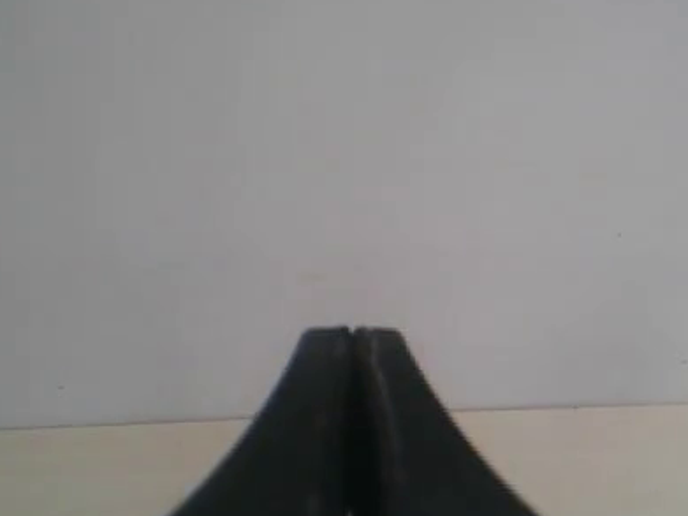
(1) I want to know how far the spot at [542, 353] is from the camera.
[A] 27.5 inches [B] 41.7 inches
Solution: [A]
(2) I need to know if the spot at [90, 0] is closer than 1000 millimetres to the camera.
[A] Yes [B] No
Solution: [A]
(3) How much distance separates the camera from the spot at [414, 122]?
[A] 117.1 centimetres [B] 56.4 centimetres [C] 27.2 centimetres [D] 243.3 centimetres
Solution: [B]
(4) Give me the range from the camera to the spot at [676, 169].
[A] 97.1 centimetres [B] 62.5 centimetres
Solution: [B]
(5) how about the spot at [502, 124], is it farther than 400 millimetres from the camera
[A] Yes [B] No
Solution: [A]
